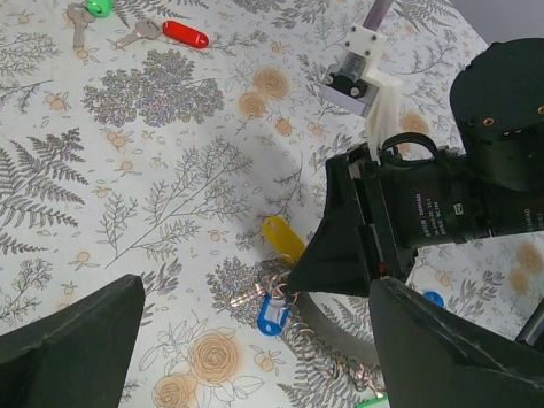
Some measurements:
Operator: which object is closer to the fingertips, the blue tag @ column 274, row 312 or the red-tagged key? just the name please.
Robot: The blue tag.
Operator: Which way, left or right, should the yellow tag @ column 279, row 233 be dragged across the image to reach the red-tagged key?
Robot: Left.
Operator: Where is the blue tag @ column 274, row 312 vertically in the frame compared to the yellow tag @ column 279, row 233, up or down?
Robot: Down.
